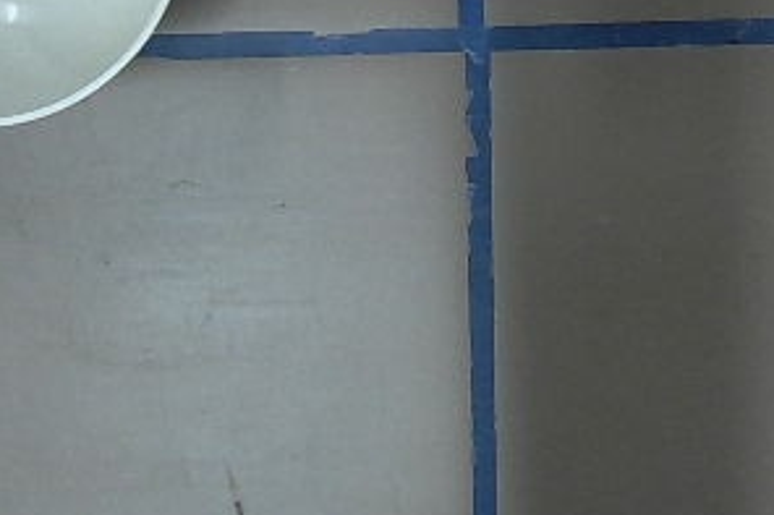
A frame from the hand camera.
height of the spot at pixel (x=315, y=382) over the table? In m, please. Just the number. 0.000
